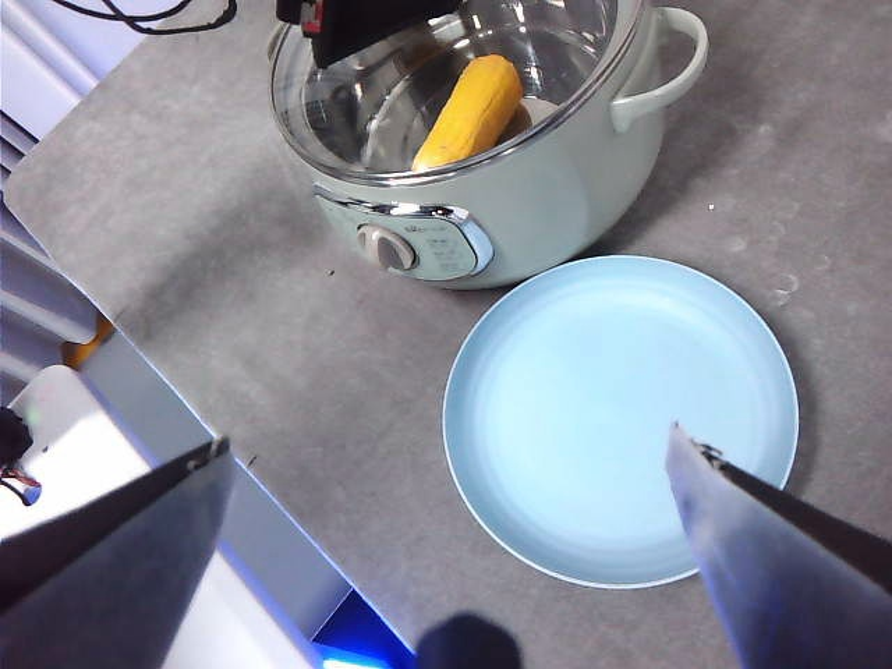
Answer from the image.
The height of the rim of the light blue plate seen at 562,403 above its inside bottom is 0.017 m.
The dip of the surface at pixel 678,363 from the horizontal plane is 1°.
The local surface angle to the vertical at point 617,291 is 60°.
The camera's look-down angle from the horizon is 57°.
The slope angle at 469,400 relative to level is 37°.
